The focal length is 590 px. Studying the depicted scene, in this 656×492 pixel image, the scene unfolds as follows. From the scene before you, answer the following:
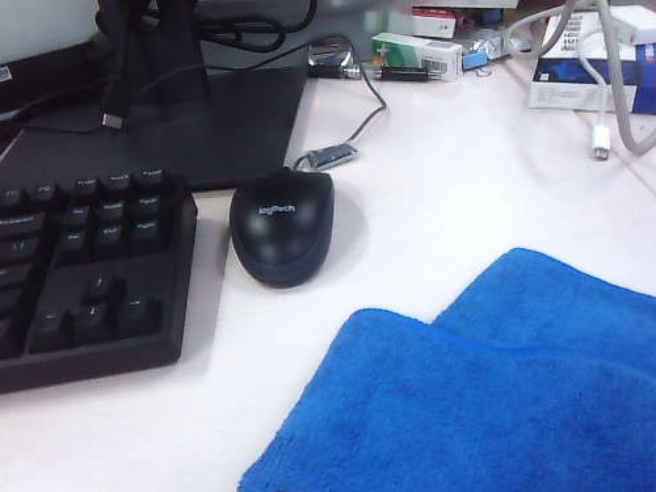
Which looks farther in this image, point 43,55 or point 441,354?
point 43,55

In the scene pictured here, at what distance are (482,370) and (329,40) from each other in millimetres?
446

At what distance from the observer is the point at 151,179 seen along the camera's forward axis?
1.182ft

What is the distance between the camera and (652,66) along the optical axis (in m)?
0.47

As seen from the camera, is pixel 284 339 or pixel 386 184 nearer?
pixel 284 339

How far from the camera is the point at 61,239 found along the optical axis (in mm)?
333

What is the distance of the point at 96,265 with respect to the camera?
320mm

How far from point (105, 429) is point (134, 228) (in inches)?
4.38

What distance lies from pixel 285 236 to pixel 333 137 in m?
0.18

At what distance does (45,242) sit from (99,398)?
0.329 ft

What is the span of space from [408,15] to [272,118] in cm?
19.9

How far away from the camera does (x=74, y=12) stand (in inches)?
22.39

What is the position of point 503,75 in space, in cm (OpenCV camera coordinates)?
(16.0, -15.6, 54.5)

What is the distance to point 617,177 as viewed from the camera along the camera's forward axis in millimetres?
384

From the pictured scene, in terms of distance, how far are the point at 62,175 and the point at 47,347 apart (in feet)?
0.70

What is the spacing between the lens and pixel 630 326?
0.883 feet

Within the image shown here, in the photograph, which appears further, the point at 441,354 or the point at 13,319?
the point at 13,319

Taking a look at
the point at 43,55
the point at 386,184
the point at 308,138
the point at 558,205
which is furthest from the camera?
the point at 43,55

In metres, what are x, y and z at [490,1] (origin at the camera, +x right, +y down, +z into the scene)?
(0.166, -0.249, 0.613)

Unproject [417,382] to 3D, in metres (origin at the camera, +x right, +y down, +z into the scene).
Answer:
(0.036, 0.055, 0.236)

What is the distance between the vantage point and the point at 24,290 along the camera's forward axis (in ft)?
0.99

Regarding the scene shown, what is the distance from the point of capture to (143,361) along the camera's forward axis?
0.935 feet

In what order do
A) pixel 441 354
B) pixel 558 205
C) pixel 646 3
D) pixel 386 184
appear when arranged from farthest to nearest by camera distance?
pixel 646 3
pixel 386 184
pixel 558 205
pixel 441 354
